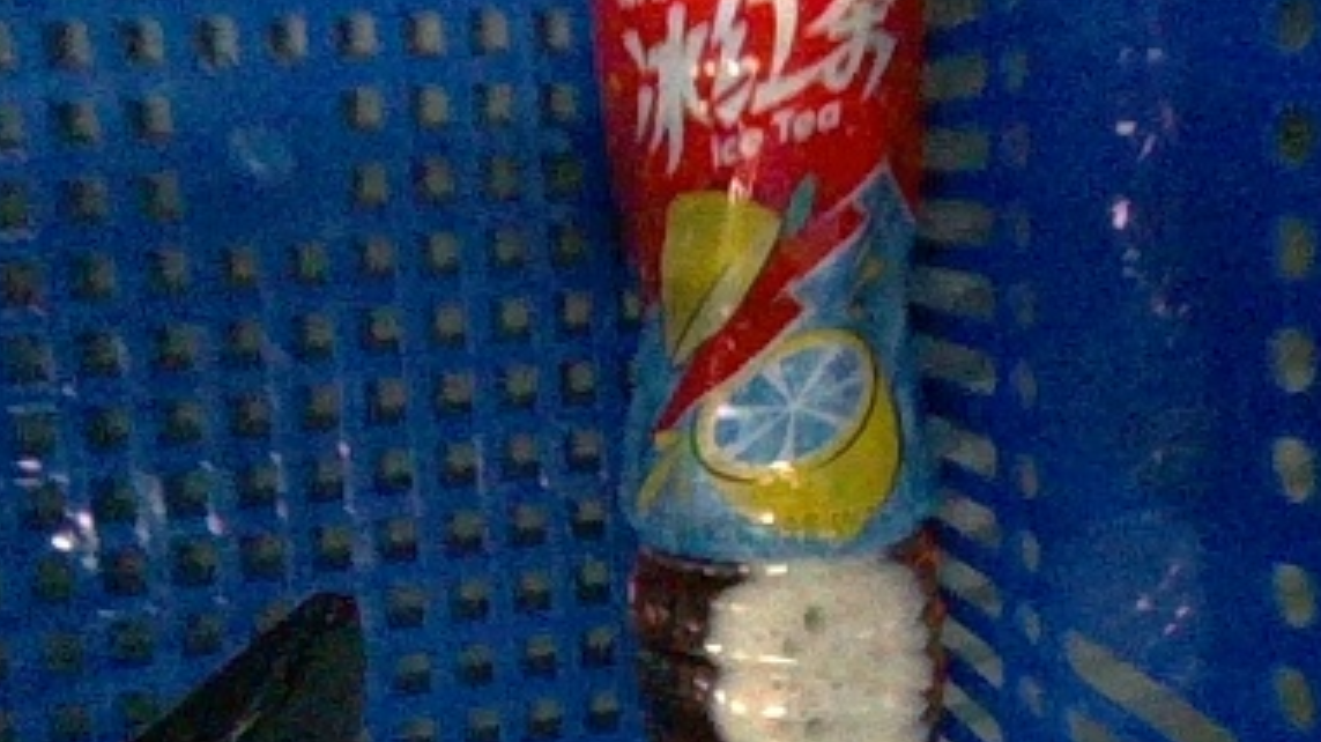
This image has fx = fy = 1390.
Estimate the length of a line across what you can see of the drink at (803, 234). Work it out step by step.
Actual span: about 5.4 cm
Edges: (630, 240), (911, 231)
Apparent span = sqrt((911 - 630)^2 + (240 - 231)^2) = 281 px
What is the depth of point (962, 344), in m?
0.27
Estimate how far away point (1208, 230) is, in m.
0.20
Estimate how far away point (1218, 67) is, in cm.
19.3
